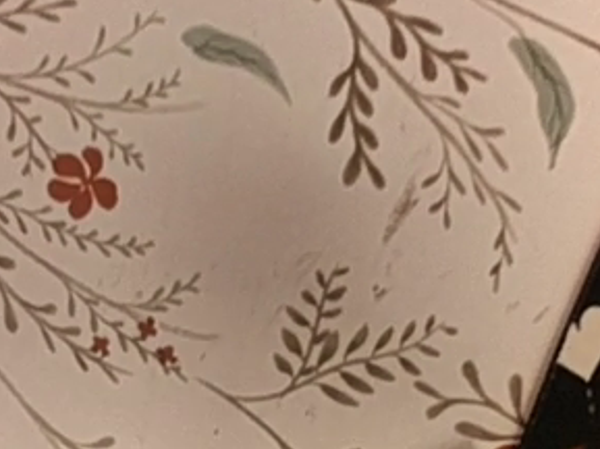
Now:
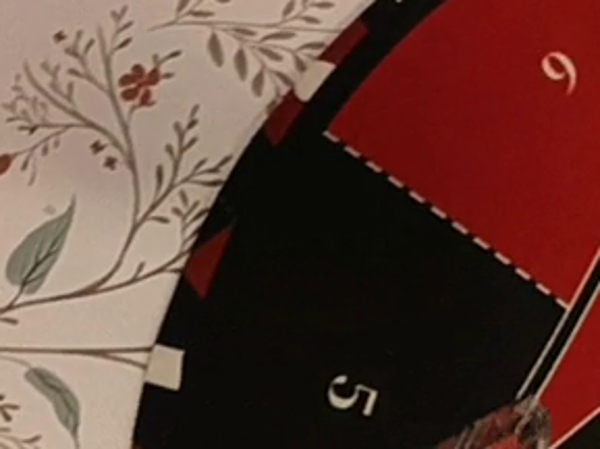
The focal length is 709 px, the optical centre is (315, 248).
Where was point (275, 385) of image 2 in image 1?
out of view
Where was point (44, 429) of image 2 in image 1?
[513, 123]
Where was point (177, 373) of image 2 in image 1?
out of view
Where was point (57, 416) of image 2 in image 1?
[538, 113]
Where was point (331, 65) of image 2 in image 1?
out of view
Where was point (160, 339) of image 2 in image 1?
out of view
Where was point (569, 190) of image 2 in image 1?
out of view
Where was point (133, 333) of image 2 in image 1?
out of view
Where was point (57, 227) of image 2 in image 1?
out of view
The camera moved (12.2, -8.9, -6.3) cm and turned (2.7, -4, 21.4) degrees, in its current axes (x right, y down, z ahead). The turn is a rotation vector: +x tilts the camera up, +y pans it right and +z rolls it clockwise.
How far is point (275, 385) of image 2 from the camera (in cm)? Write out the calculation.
Match in image 1: out of view, so can't triangulate
Estimated depth: about 19.9 cm
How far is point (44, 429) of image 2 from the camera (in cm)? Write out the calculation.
Match in image 1: (513, 123)
Lens distortion: too large to triangulate
Estimated depth: about 20.1 cm
